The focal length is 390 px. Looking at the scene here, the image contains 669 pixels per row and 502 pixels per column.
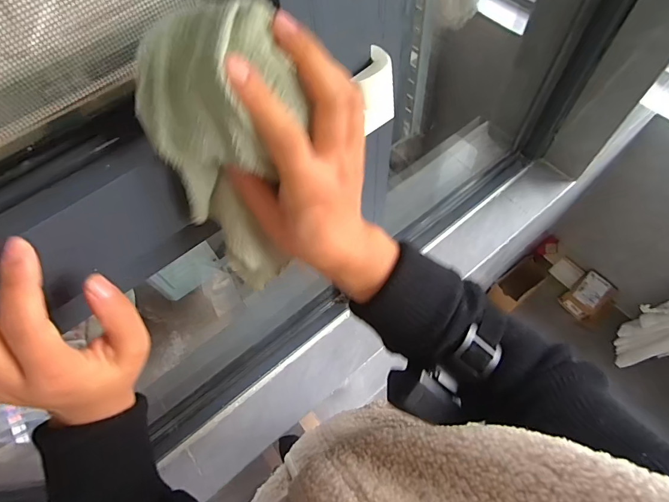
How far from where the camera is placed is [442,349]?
0.965 feet

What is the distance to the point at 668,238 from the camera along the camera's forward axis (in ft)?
3.570

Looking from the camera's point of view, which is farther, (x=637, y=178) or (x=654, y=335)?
(x=654, y=335)

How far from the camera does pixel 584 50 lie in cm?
66.2

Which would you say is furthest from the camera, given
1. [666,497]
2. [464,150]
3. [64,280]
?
[464,150]

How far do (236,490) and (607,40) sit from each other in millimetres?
957

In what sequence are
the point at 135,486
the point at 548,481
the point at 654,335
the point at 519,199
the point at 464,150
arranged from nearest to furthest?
the point at 548,481 < the point at 135,486 < the point at 519,199 < the point at 464,150 < the point at 654,335

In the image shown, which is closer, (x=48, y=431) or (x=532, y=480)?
(x=532, y=480)

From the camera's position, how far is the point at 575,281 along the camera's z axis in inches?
55.98

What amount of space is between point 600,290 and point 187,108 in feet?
5.201

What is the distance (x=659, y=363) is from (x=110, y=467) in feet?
5.478

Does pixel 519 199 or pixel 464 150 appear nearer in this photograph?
pixel 519 199

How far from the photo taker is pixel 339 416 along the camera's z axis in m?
0.404

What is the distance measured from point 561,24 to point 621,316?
1117 millimetres

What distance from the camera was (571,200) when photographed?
118.3 centimetres

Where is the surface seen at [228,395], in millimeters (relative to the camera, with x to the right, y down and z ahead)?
(-193, 263, 703)

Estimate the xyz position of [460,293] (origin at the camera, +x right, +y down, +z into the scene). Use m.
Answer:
(0.095, 0.032, 0.290)

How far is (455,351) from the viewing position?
0.291 meters

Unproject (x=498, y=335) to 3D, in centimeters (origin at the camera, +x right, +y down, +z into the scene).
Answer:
(12.8, 6.6, 30.1)

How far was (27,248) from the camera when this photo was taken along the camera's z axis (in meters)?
0.187

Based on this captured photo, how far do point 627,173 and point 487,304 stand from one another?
1.094 meters

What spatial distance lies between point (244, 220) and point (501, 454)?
8.53 inches

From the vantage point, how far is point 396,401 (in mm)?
290
